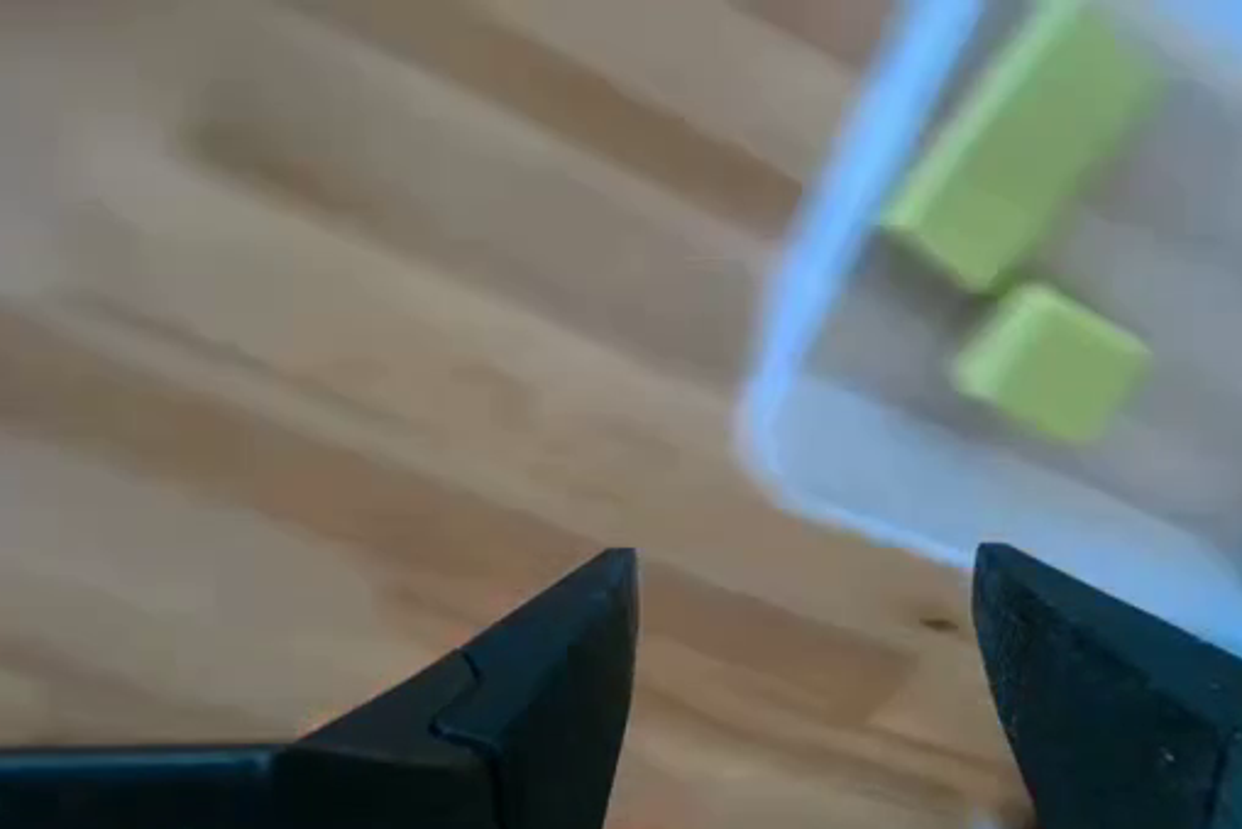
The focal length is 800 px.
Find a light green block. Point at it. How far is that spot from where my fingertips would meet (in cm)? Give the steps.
Where the fingertips would meet: at (814, 577), depth ≈ 10.9 cm
Light green block: at (1047, 363), depth ≈ 19.4 cm
Forward = object depth − fingertip depth = 19.4 − 10.9 = 8.5 cm
Right of the fingertips ≈ 6.6 cm
Down from the fingertips ≈ -3.8 cm
Straight-line distance = √(forward² + right² + down²) = √(8.5² + 6.6² + (-3.8)²) = 11.4 cm
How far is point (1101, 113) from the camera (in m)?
0.180
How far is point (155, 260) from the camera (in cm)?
19.7
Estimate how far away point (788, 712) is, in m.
0.278
